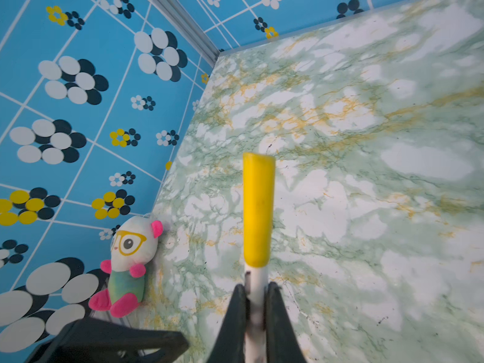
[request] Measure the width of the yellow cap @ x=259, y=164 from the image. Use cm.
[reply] 1.0 cm.
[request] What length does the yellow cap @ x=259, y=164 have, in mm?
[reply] 40 mm.
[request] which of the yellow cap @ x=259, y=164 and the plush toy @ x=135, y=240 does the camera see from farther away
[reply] The plush toy.
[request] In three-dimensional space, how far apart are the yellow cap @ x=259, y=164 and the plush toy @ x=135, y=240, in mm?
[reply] 481 mm.
